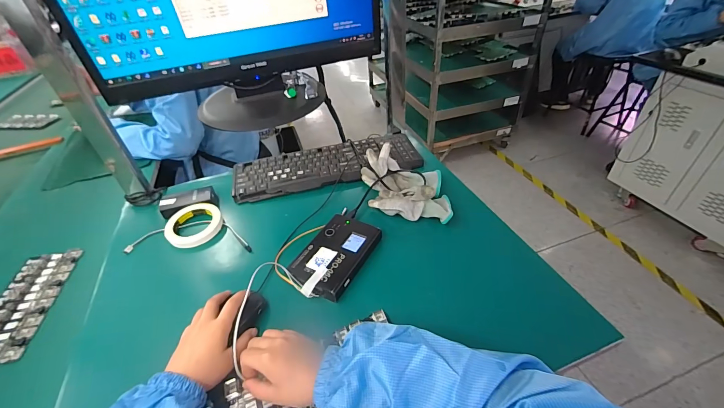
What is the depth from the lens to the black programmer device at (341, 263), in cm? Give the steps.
Opposite edges: (366, 223), (314, 294)
Real span across the view ≈ 15.0 cm
Span in the image = √((366 - 314)² + (294 - 223)²) = 88 px
Focal length ≈ 320 px
Depth = focal length × real span / span in the image = 320 × 15.0 / 88 = 54.5 cm
